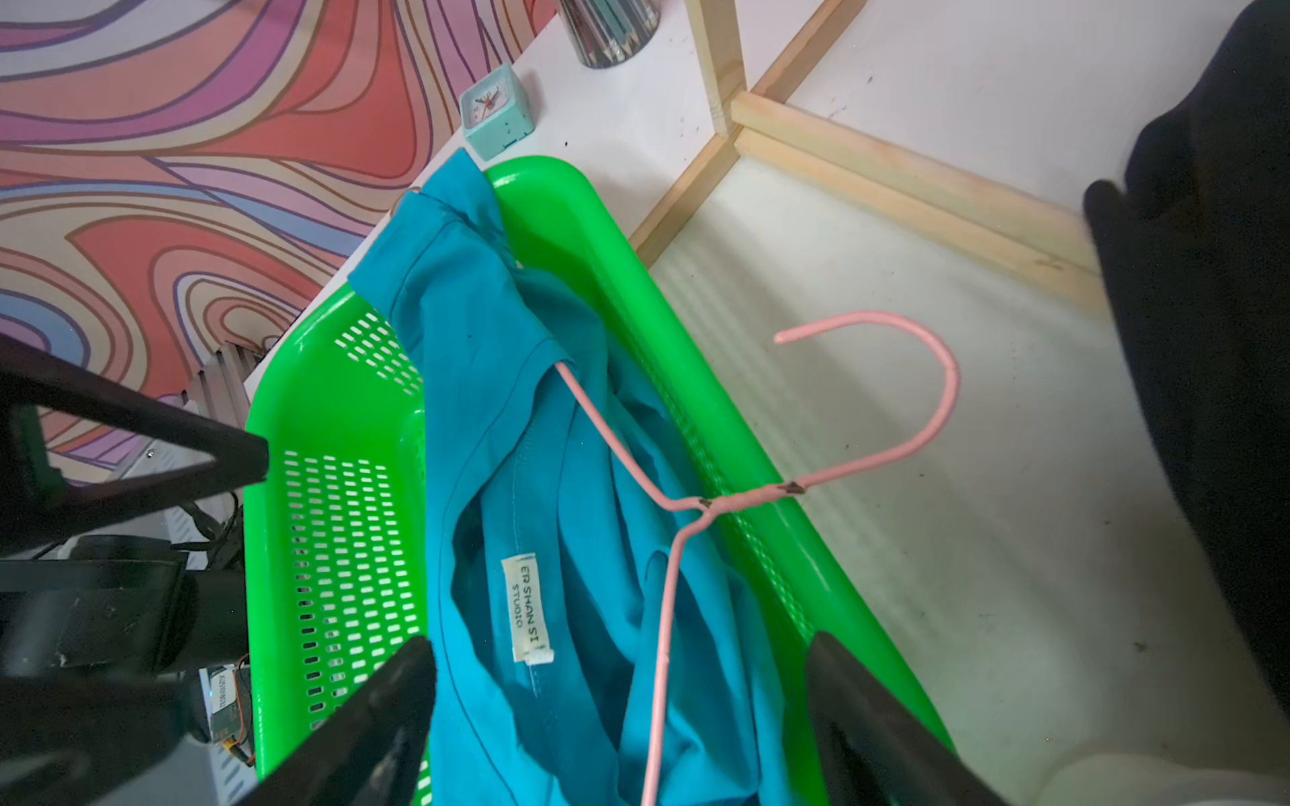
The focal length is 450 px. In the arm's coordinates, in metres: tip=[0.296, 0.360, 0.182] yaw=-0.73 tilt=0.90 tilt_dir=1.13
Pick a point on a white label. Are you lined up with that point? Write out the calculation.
White label: pixel (531, 642)
Where the gripper would land, going straight down: (719, 634)
Error right in the image ≈ -0.077 m
Error up in the image ≈ -0.004 m
Image right, in the arm's axes = (cos(yaw), sin(yaw)) = (cos(-0.73), sin(-0.73)) = (0.745, -0.667)
Image up, in the arm's axes = (-sin(yaw), cos(yaw)) = (0.667, 0.745)
Move = error right × image right + error up × image up = -0.077 × (0.745, -0.667) + (-0.004) × (0.667, 0.745) = (-0.060, 0.048) m
New position = tip + move = (0.296, 0.360) + (-0.060, 0.048) = (0.236, 0.408) m
Length of the move = √((-0.060)² + 0.048²) = 0.077 m
Lined up (within 0.02 m)? 0.077 ≥ 0.02, so no
